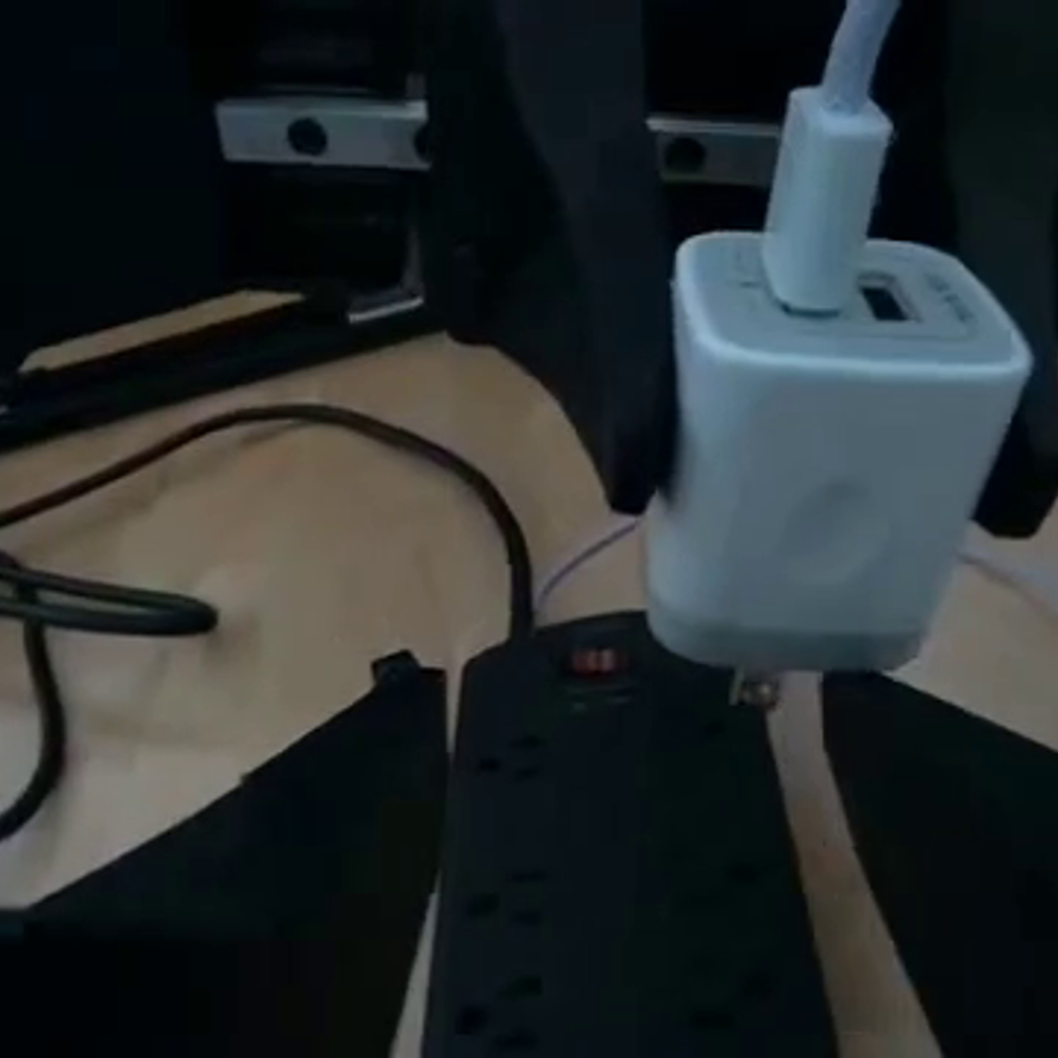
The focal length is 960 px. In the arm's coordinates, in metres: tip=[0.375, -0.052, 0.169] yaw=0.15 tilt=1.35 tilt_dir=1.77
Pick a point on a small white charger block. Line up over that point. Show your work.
Small white charger block: at (844, 409)
Going straight down, the gripper lands: below the image
Offset right in the image ~ 0.025 m
Offset up in the image ~ -0.003 m
Image right, in the arm's axes = (cos(yaw), sin(yaw)) = (cos(0.15), sin(0.15)) = (0.989, 0.149)
Image up, in the arm's axes = (-sin(yaw), cos(yaw)) = (-0.149, 0.989)
Move = offset right * image right + offset up * image up = 0.025 * (0.989, 0.149) + (-0.003) * (-0.149, 0.989) = (0.025, 0.001) m
Goal = tip + move = (0.375, -0.052) + (0.025, 0.001) = (0.400, -0.051) m
Length of the move = sqrt(0.025**2 + 0.001**2) = 0.025 m
Lined up already (within 0.02 m)? 0.025 >= 0.02, so no
